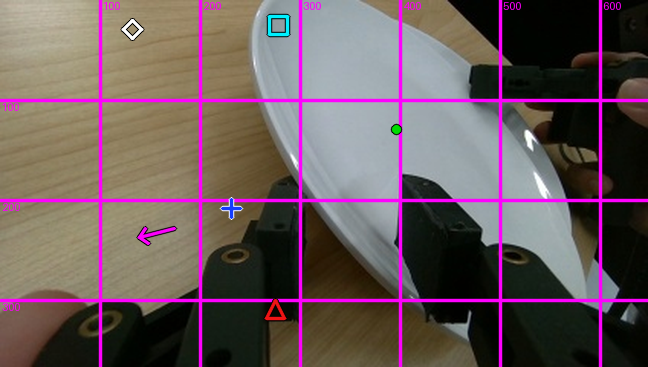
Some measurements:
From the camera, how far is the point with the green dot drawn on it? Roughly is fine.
0.19 m

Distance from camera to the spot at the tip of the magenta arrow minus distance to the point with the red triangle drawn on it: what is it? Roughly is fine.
0.04 m

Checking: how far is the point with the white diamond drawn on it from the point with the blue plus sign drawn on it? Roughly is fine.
0.11 m

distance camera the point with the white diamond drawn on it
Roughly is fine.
0.16 m

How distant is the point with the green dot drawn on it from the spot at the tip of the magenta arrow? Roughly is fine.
0.14 m

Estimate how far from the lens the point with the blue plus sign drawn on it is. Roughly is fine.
0.14 m

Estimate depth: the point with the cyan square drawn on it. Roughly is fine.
0.15 m

